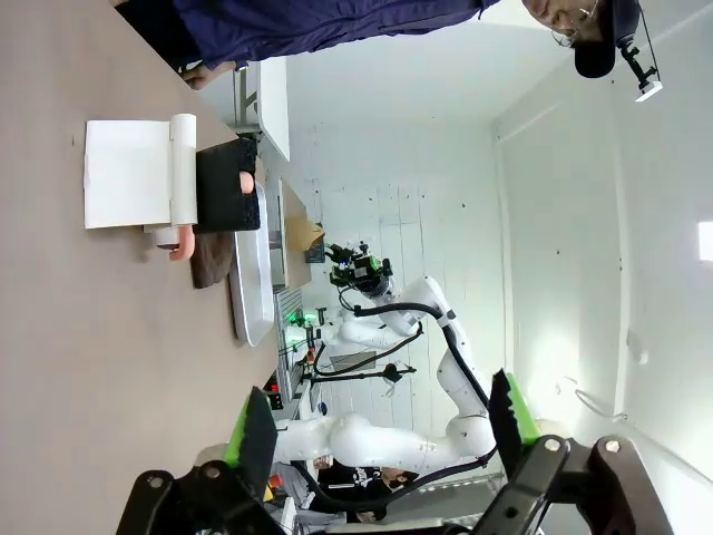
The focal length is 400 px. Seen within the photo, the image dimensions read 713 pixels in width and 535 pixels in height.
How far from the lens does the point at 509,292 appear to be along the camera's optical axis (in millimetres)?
3922

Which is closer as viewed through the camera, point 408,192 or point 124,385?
point 124,385

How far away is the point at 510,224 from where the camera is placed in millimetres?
3734

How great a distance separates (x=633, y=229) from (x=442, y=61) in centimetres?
188.0

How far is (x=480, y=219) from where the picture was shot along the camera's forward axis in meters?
4.048

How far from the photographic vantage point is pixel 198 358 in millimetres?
564

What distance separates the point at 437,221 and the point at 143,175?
3942mm

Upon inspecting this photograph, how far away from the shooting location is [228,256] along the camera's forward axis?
0.694 m

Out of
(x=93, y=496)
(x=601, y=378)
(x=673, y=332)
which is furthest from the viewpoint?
(x=601, y=378)

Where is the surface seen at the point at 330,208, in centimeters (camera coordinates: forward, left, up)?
(414.6, 36.1, 83.6)

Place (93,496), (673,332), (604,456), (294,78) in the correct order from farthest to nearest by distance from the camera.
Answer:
(294,78) > (673,332) > (93,496) > (604,456)

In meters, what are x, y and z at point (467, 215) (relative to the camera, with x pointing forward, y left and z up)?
(4.064, -1.072, 0.763)

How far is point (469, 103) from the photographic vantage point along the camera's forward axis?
3380 millimetres

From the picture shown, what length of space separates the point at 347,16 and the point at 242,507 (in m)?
0.656

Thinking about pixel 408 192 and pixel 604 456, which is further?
pixel 408 192

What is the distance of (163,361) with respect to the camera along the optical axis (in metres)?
0.446

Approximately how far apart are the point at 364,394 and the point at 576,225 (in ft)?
8.260

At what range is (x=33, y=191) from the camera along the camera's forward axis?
225 millimetres

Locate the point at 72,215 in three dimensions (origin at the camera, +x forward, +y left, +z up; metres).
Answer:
(0.281, 0.252, 0.063)

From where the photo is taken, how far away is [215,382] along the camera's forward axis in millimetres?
620

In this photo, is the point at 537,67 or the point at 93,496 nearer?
the point at 93,496

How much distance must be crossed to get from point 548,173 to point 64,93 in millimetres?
3225

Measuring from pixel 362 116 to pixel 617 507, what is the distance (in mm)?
4168
